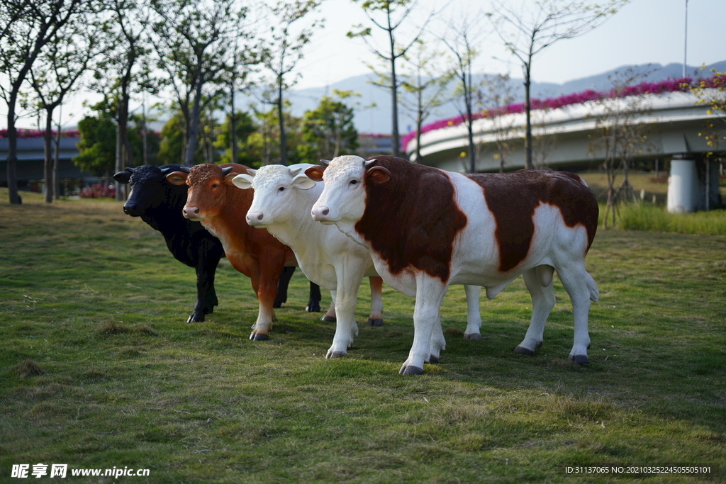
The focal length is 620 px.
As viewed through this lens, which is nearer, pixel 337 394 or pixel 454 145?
pixel 337 394

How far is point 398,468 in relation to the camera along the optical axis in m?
3.56

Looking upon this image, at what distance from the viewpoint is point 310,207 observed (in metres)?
6.59

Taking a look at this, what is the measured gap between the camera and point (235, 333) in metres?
7.28

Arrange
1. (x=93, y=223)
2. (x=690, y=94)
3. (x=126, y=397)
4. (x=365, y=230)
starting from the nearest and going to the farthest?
(x=126, y=397) < (x=365, y=230) < (x=93, y=223) < (x=690, y=94)

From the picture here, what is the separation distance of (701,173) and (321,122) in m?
22.3

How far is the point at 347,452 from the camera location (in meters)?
3.79

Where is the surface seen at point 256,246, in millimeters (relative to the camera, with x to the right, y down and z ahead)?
(-1253, 50, 7324)

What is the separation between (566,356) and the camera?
642cm

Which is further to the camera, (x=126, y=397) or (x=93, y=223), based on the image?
(x=93, y=223)

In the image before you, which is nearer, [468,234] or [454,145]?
[468,234]

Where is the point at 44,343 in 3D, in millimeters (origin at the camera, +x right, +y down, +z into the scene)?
(-3238, 1030, 6336)

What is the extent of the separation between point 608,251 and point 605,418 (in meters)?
11.1

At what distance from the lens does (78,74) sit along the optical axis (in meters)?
21.7

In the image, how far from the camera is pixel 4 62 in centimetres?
1895

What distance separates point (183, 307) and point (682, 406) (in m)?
6.46

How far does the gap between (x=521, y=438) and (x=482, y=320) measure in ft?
14.8

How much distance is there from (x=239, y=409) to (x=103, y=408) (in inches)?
39.0

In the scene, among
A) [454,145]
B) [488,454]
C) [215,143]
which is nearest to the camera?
[488,454]

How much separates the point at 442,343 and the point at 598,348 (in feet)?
5.67

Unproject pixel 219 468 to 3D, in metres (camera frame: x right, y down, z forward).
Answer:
(-0.82, 1.29, 3.54)

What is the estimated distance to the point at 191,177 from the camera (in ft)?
23.4

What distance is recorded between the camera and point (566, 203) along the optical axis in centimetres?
598
